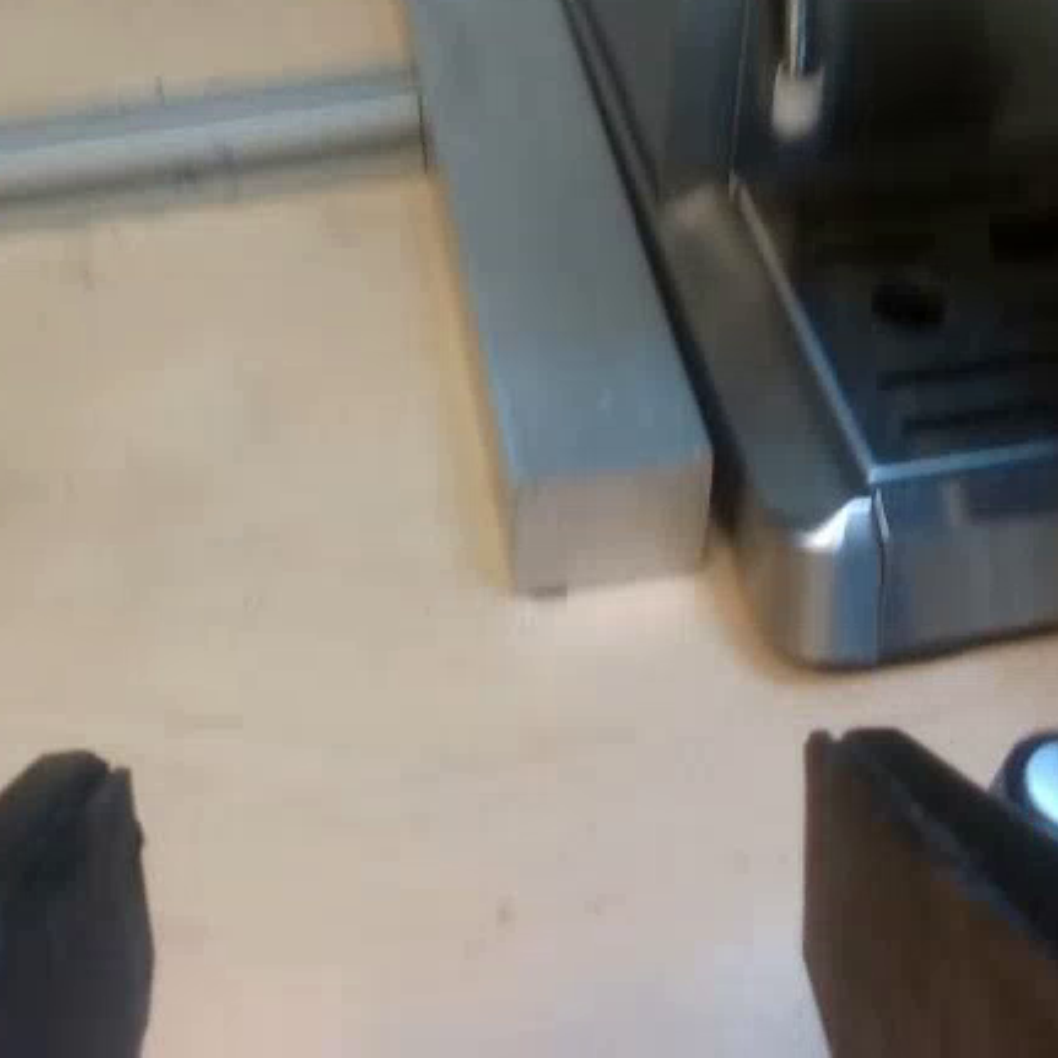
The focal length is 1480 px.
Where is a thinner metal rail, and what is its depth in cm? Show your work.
Pixel: (8, 153)
Endpoints: (9, 120), (21, 210)
Span in the image = sqrt((21 - 9)^2 + (210 - 120)^2) = 91 px
True span ≈ 3.1 cm
Depth = focal length * true span / span in the image = 1480 * 3.1 / 91 = 50.4 cm
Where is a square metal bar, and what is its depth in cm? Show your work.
Pixel: (560, 300)
Endpoints: (453, 241), (629, 207)
Span in the image = sqrt((629 - 453)^2 + (241 - 207)^2) = 179 px
True span ≈ 5.1 cm
Depth = focal length * true span / span in the image = 1480 * 5.1 / 179 = 42.2 cm
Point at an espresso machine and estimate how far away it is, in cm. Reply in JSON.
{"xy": [892, 371], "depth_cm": 36.7}
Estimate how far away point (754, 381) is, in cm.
37.4
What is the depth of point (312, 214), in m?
0.507
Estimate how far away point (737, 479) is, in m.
0.368
